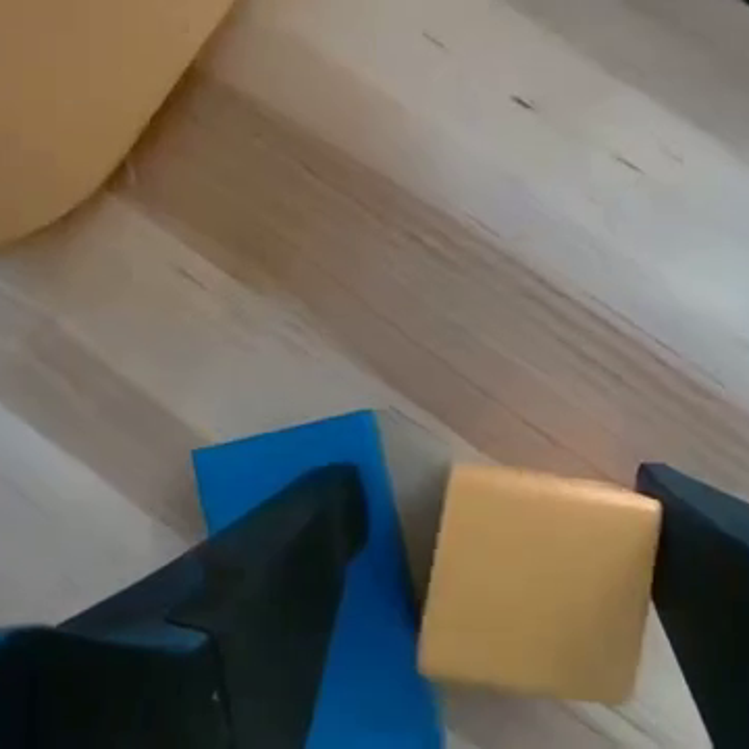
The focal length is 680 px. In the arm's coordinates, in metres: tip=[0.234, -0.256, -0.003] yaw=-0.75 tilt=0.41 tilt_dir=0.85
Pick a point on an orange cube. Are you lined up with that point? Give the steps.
Orange cube: at (537, 583)
Going straight down, the gripper lands at: (500, 489)
Error right in the image ≈ 0.004 m
Error up in the image ≈ -0.010 m
Image right, in the arm's axes = (cos(yaw), sin(yaw)) = (cos(-0.75), sin(-0.75)) = (0.732, -0.682)
Image up, in the arm's axes = (-sin(yaw), cos(yaw)) = (0.682, 0.732)
Move = error right × image right + error up × image up = 0.004 × (0.732, -0.682) + (-0.010) × (0.682, 0.732) = (-0.004, -0.010) m
Goal = tip + move = (0.234, -0.256) + (-0.004, -0.010) = (0.230, -0.266) m
Distance to move = √((-0.004)² + (-0.010)²) = 0.011 m
Lined up (within 0.02 m)? 0.011 < 0.02, so yes
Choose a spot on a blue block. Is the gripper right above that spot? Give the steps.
Blue block: at (377, 621)
Going straight down, the gripper lands at: (500, 489)
Error right in the image ≈ -0.019 m
Error up in the image ≈ -0.021 m
Image right, in the arm's axes = (cos(yaw), sin(yaw)) = (cos(-0.75), sin(-0.75)) = (0.732, -0.682)
Image up, in the arm's axes = (-sin(yaw), cos(yaw)) = (0.682, 0.732)
Move = error right × image right + error up × image up = -0.019 × (0.732, -0.682) + (-0.021) × (0.682, 0.732) = (-0.028, -0.002) m
Goal = tip + move = (0.234, -0.256) + (-0.028, -0.002) = (0.206, -0.258) m
Distance to move = √((-0.028)² + (-0.002)²) = 0.028 m
Lined up (within 0.02 m)? 0.028 ≥ 0.02, so no
